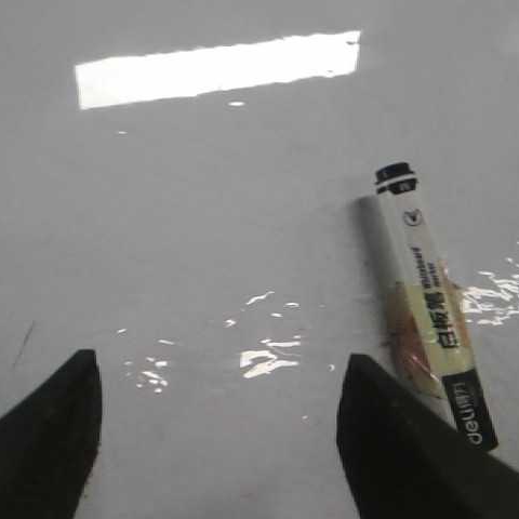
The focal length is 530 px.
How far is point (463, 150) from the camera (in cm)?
22.4
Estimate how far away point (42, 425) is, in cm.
8.1
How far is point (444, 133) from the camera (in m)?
0.22
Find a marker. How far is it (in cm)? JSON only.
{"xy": [433, 348], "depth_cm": 18.9}
